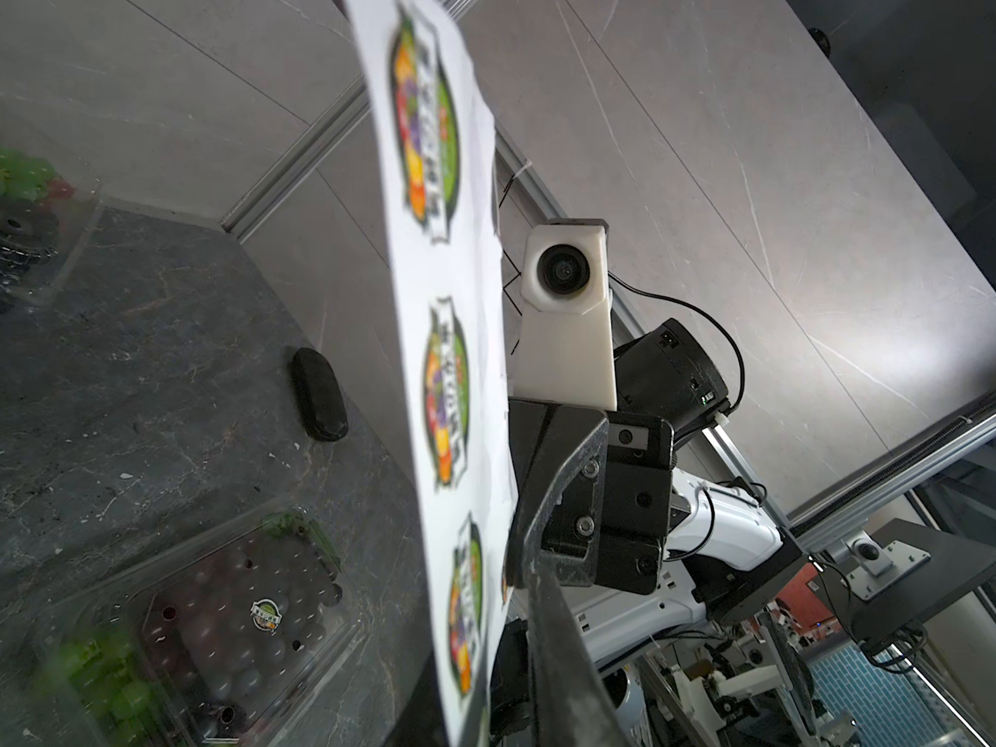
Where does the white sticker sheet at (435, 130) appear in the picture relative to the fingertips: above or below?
Above.
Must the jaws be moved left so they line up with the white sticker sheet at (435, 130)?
Yes.
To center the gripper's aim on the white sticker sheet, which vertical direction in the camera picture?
Up.
